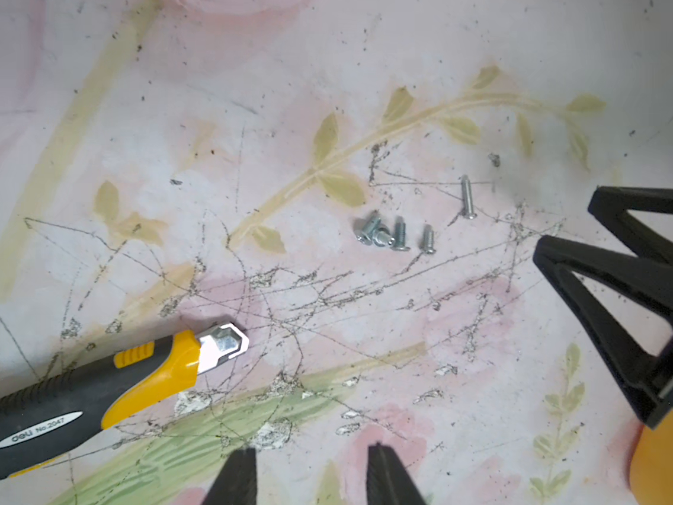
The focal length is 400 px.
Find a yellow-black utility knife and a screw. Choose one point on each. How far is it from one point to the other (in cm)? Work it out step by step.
Yellow-black utility knife: at (37, 423), depth ≈ 18.7 cm
Screw: at (467, 191), depth ≈ 24.3 cm
Difference in the image plane ≈ 24.8 cm
Depth difference = 24.3 − 18.7 = 5.6 cm
Distance = √(difference in the image plane² + depth difference²) = √(24.8² + 5.6²) = 25.4 cm
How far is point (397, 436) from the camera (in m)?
0.265
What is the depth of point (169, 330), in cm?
21.5
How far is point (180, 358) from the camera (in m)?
0.203
